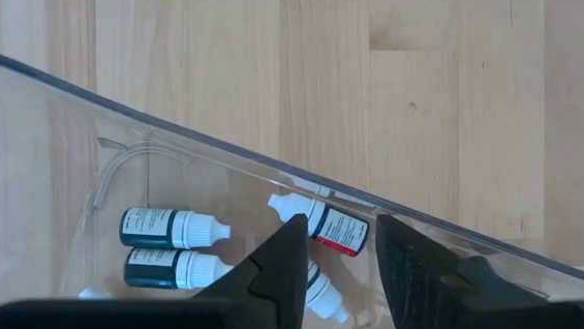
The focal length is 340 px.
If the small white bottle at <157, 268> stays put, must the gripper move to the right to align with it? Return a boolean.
false
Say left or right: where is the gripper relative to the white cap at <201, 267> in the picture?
right
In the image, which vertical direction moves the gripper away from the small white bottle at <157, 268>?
up
